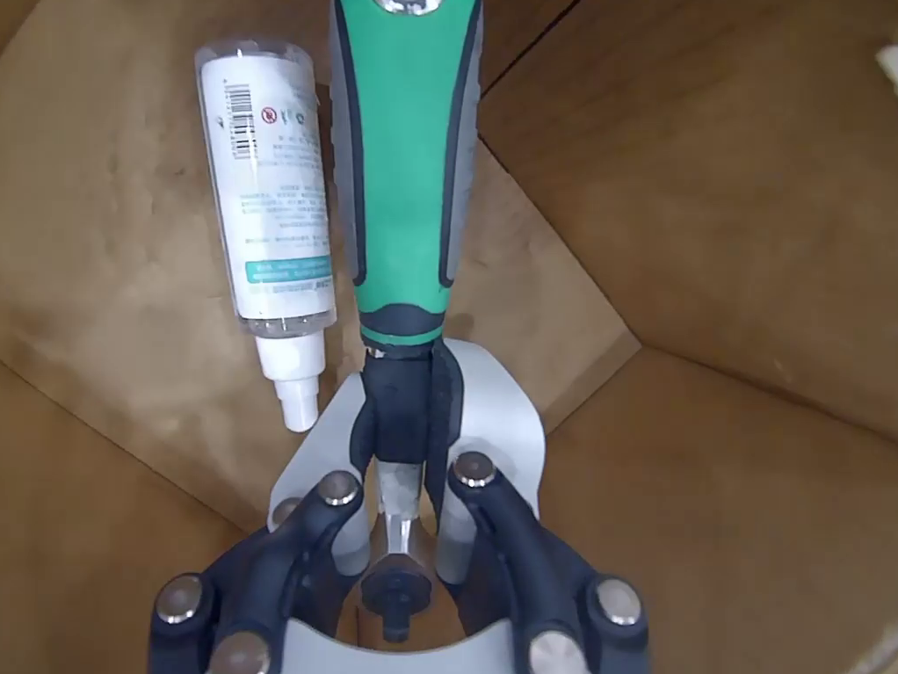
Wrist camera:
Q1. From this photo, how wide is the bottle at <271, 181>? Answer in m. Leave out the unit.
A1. 0.039

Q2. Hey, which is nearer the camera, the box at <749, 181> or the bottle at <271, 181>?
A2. box

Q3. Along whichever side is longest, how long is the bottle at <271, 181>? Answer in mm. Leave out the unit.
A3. 149

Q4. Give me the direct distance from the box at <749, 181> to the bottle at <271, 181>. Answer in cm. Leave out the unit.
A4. 14.5

